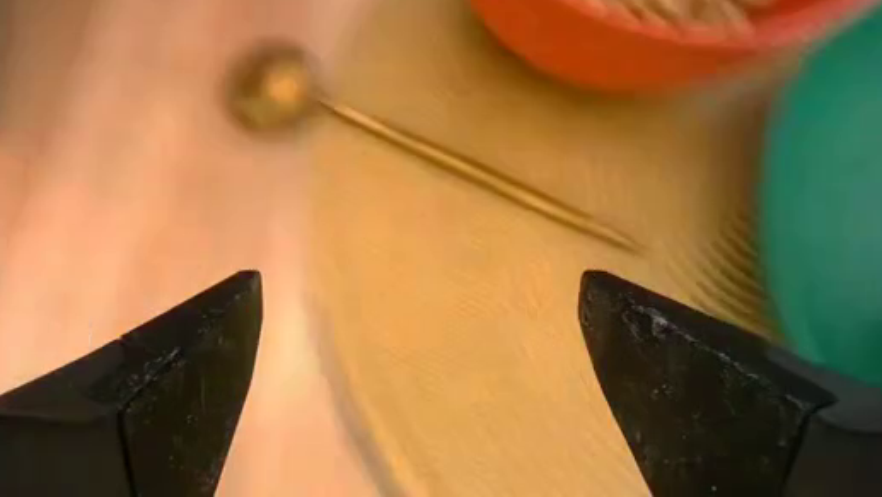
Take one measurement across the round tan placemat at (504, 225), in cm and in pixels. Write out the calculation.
Actual span ~ 17.8 cm
Edges: (314, 207), (751, 250)
Span in pixels = sqrt((751 - 314)**2 + (250 - 207)**2) = 439 px
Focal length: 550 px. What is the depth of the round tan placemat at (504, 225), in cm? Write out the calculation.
Distance from the camera = focal length * actual span / span in pixels = 550 * 17.8 / 439 = 22.3 cm
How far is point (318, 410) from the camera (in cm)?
19.8
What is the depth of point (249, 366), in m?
0.098
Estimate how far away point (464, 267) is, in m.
0.218
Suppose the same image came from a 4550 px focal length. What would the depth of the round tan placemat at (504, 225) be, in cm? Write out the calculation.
Distance from the camera = focal length * actual span / span in pixels = 4550 * 17.8 / 439 = 184.5 cm
